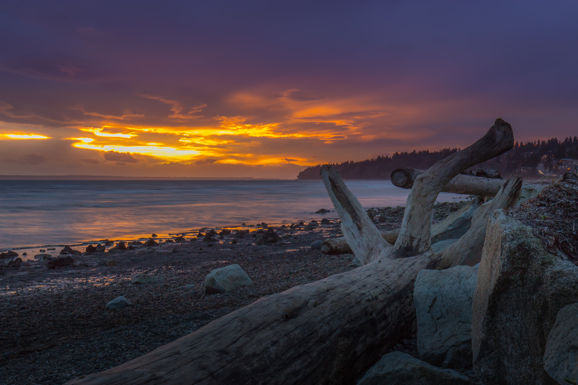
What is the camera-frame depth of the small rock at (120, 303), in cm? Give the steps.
Edges: (105, 307), (130, 301)
True size parallel to the image plane ≈ 34.9 cm
Size in the image = √((130 − 105)² + (307 − 301)²) = 26 px
Focal length ≈ 340 px
Distance = focal length × true size ÷ size in the image = 340 × 34.9 ÷ 26 = 456.4 cm
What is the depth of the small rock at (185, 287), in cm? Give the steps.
Edges: (177, 288), (195, 286)
True size parallel to the image plane ≈ 31.3 cm
Size in the image = √((195 − 177)² + (288 − 286)²) = 18 px
Distance = focal length × true size ÷ size in the image = 340 × 31.3 ÷ 18 = 591.2 cm
